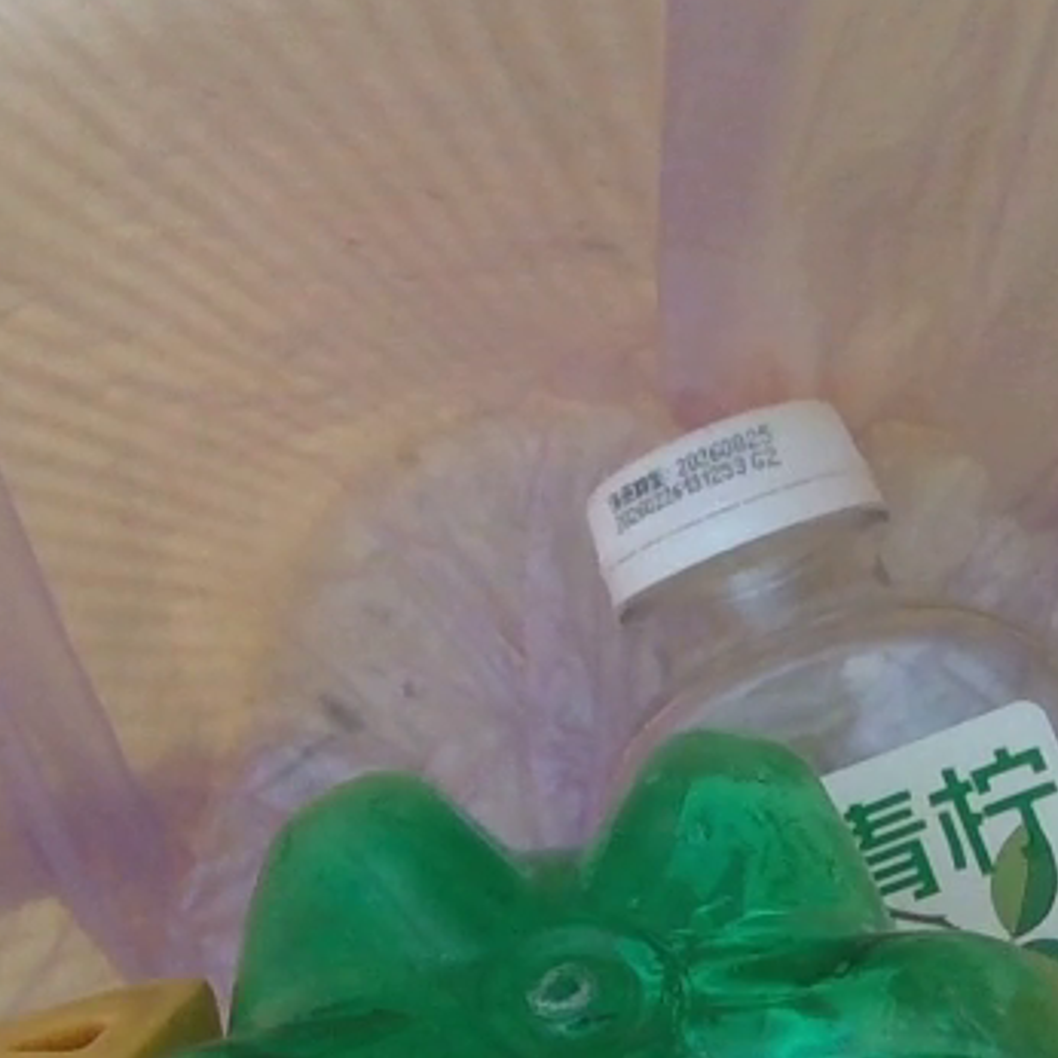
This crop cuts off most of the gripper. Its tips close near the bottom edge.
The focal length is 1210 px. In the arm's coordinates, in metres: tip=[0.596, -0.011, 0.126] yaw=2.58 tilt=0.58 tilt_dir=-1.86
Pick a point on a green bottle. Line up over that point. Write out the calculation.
Green bottle: pixel (576, 1028)
Going straight down, the gripper lands at: (613, 1038)
Offset right in the picture ≈ 0.002 m
Offset up in the picture ≈ 0.007 m
Picture right, in the arm's axes = (cos(yaw), sin(yaw)) = (cos(2.58), sin(2.58)) = (-0.846, 0.533)
Picture up, in the arm's axes = (-sin(yaw), cos(yaw)) = (-0.533, -0.846)
Move = offset right × picture right + offset up × picture up = 0.002 × (-0.846, 0.533) + 0.007 × (-0.533, -0.846) = (-0.005, -0.005) m
New position = tip + move = (0.596, -0.011) + (-0.005, -0.005) = (0.591, -0.016) m
Length of the move = √((-0.005)² + (-0.005)²) = 0.007 m
Lined up before the move (within 0.02 m)? 0.007 < 0.02, so yes
